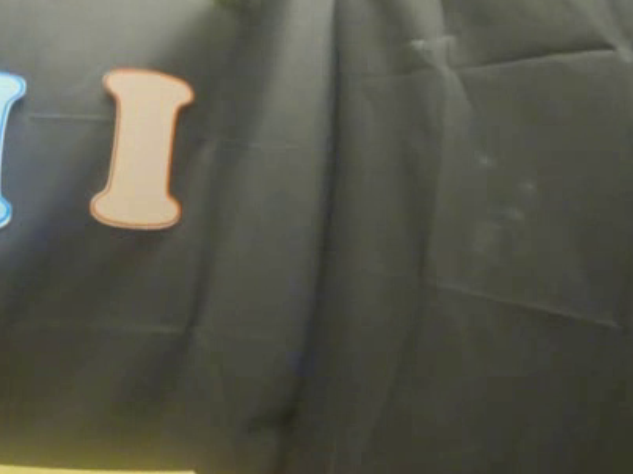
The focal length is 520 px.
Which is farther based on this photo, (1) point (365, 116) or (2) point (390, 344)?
(1) point (365, 116)

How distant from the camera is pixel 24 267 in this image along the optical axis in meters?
0.621

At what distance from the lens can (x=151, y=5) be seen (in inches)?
30.33

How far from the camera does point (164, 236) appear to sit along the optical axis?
73.4 centimetres

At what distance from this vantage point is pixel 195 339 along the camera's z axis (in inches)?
29.19

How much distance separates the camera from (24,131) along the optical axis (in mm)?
640

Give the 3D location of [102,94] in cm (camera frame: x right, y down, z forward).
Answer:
(-31.0, -26.1, 70.6)

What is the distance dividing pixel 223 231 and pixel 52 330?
314 mm

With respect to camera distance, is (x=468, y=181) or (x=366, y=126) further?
(x=366, y=126)

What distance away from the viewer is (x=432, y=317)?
65.8 centimetres

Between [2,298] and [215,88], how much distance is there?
520mm

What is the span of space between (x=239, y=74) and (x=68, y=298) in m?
0.515

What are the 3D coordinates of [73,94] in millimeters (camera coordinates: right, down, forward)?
(-351, -262, 683)

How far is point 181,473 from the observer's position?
61.4 centimetres

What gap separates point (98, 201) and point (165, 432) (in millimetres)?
426

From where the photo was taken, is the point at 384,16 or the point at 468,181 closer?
the point at 468,181

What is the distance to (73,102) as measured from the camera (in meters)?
0.682

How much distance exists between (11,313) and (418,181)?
24.91 inches

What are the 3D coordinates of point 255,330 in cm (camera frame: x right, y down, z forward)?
(-9.3, 16.3, 76.5)

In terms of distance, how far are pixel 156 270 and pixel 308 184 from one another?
293mm

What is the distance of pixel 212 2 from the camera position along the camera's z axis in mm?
828
